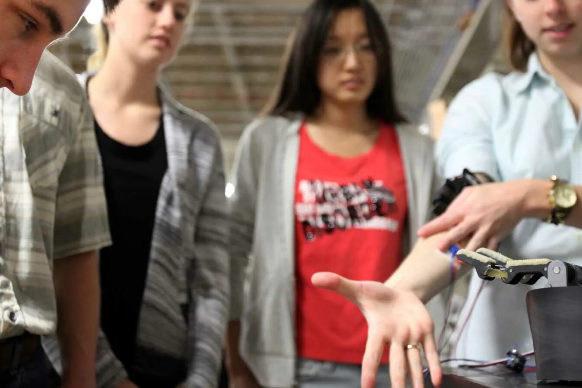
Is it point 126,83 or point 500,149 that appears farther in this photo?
point 126,83

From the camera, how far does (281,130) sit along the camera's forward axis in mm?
1809

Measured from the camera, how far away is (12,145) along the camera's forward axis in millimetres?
1158

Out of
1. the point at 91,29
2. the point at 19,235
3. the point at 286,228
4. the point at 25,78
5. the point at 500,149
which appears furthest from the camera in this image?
the point at 91,29

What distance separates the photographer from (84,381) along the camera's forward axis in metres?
1.25

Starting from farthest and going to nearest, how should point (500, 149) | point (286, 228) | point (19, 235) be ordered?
point (286, 228)
point (500, 149)
point (19, 235)

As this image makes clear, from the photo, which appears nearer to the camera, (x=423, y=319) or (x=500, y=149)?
(x=423, y=319)

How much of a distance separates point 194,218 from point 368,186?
1.32ft

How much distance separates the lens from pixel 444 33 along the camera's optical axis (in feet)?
17.5

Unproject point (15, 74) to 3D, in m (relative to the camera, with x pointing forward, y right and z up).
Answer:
(0.81, -0.30, 0.13)

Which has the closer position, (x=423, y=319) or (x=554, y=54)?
(x=423, y=319)

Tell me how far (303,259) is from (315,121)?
38 cm

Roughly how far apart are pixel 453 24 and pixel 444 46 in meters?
0.45

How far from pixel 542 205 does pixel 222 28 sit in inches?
181

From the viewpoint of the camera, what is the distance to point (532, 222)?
4.14 ft

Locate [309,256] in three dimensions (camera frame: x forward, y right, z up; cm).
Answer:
(167, 4, -14)

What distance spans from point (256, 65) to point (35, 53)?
19.8 ft

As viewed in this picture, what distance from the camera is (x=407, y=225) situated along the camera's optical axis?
1718 millimetres

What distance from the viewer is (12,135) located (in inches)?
45.7

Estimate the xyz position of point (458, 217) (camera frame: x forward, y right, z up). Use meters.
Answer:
(1.13, 0.25, -0.04)

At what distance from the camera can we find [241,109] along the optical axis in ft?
25.7

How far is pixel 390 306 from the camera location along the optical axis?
37.6 inches

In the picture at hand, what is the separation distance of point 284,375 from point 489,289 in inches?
19.3
